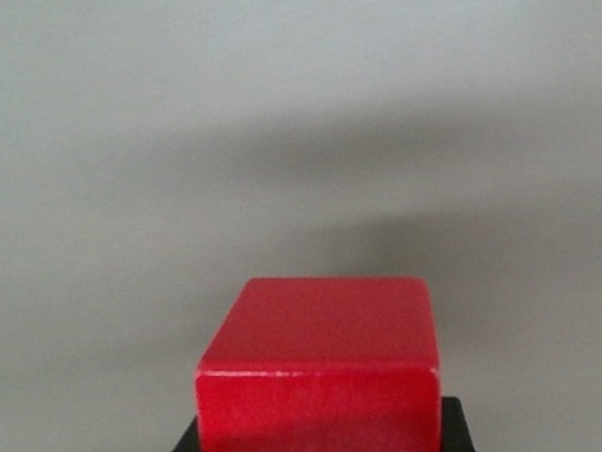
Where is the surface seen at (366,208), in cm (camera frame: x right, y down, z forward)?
(3.2, -0.8, 28.6)

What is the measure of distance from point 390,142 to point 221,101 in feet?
0.261

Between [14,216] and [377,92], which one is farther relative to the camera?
[14,216]

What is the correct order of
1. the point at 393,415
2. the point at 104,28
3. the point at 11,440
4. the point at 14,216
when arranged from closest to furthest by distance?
the point at 393,415
the point at 104,28
the point at 14,216
the point at 11,440

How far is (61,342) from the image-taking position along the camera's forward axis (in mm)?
323

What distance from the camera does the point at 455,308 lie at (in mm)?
296

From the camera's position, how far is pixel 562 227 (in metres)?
0.278

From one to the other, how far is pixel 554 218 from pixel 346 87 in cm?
11.7

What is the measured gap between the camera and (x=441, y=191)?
27.9cm

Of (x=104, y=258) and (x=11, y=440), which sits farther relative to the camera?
(x=11, y=440)

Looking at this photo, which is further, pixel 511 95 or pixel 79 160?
pixel 79 160

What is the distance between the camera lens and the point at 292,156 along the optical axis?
0.927ft

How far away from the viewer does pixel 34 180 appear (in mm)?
299

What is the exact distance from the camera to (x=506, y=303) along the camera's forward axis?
0.292 metres

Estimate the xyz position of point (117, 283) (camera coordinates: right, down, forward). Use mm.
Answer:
(-90, 28, 310)

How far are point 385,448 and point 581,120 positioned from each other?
203 millimetres

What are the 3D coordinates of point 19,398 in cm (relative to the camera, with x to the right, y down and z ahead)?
(-14.6, 9.0, 33.5)

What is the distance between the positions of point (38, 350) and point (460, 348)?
21.6 centimetres

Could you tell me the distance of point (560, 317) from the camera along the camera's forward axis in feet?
0.954

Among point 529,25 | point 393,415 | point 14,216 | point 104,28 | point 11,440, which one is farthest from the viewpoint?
point 11,440

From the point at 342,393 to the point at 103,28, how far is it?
21.9 cm

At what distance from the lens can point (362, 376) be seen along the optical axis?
0.119 meters

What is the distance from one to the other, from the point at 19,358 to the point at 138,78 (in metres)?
0.160
